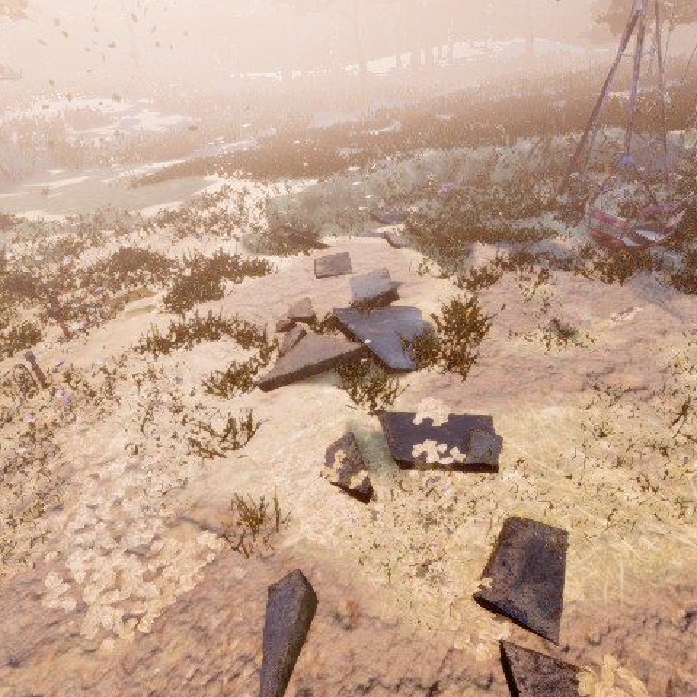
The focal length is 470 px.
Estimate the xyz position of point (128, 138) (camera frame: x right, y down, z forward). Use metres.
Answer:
(-16.42, -15.84, 34.39)

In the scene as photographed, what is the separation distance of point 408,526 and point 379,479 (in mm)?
877

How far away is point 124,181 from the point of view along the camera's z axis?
986 inches

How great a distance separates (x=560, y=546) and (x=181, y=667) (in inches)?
155

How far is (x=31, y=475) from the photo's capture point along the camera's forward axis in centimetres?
685

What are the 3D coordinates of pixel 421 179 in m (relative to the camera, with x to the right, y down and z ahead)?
(3.13, -7.28, 19.27)

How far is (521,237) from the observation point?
1225cm

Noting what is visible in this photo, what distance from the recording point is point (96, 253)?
51.6 feet

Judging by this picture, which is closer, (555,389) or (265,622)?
(265,622)

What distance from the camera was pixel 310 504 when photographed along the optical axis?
6.06 meters

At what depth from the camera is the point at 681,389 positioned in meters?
6.70

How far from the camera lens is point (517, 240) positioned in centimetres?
1232

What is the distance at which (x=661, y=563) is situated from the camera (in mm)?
4732

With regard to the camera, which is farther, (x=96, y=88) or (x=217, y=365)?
(x=96, y=88)

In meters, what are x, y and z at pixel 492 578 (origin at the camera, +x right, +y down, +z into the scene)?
(1.44, 2.25, 4.76)

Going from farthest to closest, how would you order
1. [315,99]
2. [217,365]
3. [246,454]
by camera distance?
[315,99] > [217,365] > [246,454]

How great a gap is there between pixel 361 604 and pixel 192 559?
2086 millimetres

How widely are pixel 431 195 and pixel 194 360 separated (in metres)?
11.9

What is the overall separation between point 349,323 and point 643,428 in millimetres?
5214

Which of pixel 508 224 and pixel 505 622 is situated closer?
pixel 505 622

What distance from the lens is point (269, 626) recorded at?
4877 mm

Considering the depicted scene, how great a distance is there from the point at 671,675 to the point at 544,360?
4622 mm

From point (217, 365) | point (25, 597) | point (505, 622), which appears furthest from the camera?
point (217, 365)
